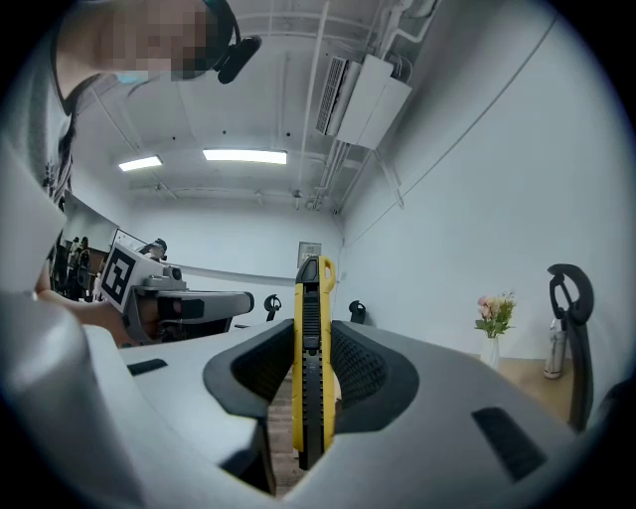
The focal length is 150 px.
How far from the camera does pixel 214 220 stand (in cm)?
293.2

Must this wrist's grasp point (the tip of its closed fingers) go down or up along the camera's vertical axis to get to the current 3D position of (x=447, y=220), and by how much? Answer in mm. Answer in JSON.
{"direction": "up", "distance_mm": 266}

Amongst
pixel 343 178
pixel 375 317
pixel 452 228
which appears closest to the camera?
pixel 452 228

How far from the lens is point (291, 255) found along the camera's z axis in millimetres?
3054

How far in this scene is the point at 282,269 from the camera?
294.3 cm

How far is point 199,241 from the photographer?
9.032 feet

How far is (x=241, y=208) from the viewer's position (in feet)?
10.25

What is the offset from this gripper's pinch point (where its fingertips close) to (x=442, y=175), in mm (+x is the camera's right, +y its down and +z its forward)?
(1032, -639, 801)

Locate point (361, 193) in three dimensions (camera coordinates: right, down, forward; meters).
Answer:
(0.834, -0.991, 2.520)

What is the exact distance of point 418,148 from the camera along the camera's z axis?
3.722 ft

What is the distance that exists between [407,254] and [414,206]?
0.48 meters

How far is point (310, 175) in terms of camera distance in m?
2.75

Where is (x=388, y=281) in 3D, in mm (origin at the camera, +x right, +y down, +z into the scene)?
(847, 383, 1601)

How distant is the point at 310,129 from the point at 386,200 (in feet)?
5.21

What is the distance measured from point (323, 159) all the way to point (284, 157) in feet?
2.48

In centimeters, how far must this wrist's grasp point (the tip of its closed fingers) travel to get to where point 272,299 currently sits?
157.3

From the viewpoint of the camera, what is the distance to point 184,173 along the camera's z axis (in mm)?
2424

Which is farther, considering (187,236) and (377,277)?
(187,236)

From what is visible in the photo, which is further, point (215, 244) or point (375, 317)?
point (215, 244)

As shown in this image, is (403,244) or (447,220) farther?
(403,244)

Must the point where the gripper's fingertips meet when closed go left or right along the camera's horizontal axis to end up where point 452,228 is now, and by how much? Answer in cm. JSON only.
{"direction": "right", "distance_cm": 100.1}

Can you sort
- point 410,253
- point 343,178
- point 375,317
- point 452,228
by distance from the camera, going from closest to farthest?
point 452,228 < point 410,253 < point 375,317 < point 343,178

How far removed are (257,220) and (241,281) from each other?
134.7cm

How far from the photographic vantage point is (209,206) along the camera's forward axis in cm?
299.1

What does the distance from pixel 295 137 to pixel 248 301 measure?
106.74 inches

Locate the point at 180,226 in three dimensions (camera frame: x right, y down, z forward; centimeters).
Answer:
(-308.9, -51.7, 273.8)

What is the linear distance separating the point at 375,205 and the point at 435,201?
105.5 centimetres
